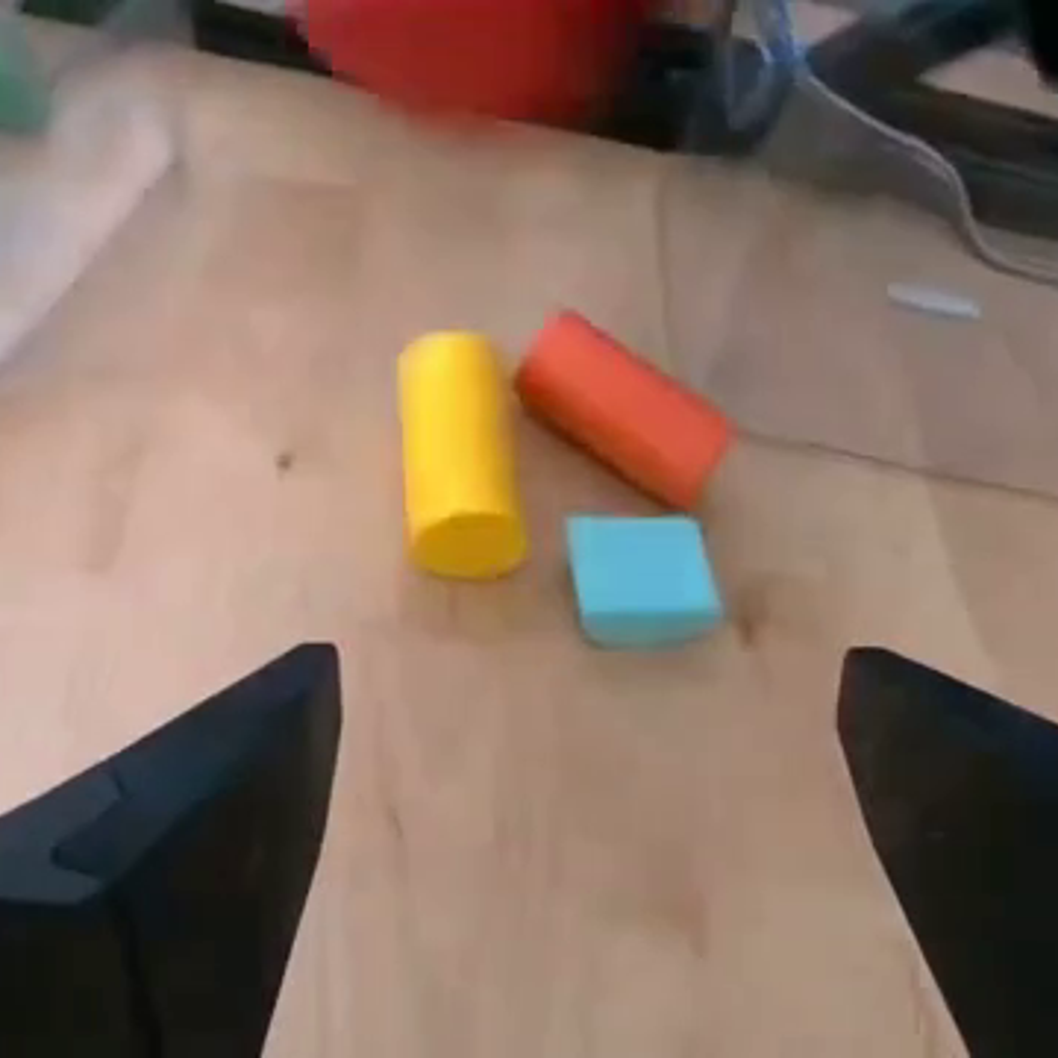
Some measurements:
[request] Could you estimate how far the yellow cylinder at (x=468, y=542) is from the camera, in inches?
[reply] About 9.1 inches from the camera.
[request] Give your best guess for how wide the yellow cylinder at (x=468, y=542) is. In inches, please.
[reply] Probably around 1.1 inches.
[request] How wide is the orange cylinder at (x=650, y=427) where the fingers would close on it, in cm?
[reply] Probably around 2.8 centimetres.
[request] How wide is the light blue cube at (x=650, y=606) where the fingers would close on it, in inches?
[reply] Close to 1.4 inches.
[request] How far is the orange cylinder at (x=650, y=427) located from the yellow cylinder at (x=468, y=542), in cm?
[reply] 6.4 centimetres
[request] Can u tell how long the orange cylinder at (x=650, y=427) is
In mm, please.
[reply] I make the orange cylinder at (x=650, y=427) about 61 millimetres.
